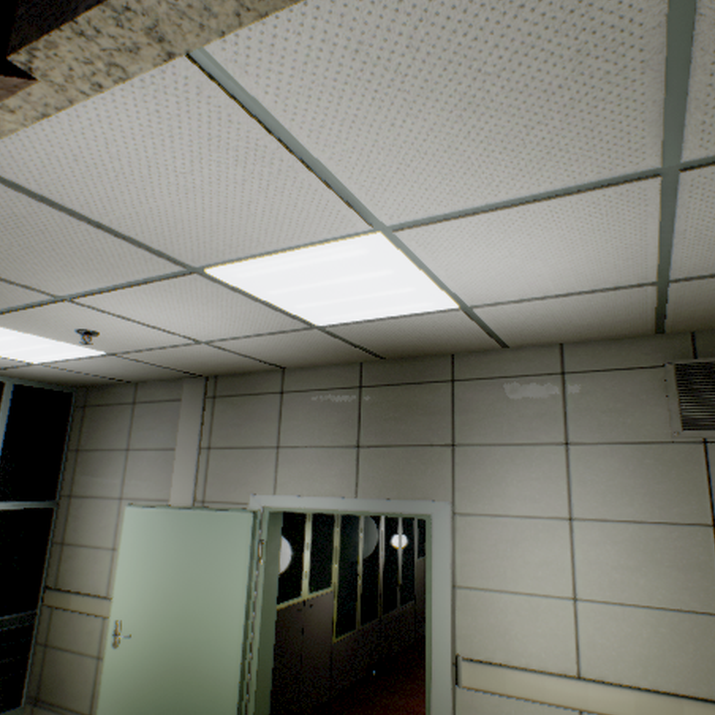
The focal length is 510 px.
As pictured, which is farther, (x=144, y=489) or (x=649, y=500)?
(x=144, y=489)

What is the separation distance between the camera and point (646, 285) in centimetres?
238

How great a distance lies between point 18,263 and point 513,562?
3287mm

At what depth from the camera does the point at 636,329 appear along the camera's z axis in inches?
120

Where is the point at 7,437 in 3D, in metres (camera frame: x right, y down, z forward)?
(-3.51, 0.81, 5.49)

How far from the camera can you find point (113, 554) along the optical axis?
17.3ft

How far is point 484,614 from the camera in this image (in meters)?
3.34

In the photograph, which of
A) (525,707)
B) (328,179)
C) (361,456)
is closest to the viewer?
(328,179)

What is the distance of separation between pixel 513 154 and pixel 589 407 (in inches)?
91.5

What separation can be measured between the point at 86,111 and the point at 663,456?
332 cm

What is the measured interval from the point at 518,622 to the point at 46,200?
11.2ft

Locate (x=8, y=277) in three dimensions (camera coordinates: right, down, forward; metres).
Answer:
(-1.72, -0.40, 2.70)

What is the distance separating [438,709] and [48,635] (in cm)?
428

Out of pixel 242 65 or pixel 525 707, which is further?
pixel 525 707

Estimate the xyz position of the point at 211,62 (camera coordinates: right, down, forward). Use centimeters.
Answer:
(-34, -70, 125)

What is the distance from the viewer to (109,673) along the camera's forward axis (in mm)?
4635

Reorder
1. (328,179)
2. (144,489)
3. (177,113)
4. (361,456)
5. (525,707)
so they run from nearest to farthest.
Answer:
(177,113) → (328,179) → (525,707) → (361,456) → (144,489)

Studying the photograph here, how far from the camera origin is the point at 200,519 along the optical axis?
15.1 feet

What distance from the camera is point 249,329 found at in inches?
135

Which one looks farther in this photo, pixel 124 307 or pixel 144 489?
pixel 144 489

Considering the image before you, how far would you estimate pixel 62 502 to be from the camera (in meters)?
5.84

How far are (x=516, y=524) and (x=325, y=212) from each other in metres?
2.54

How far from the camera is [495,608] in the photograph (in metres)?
3.31
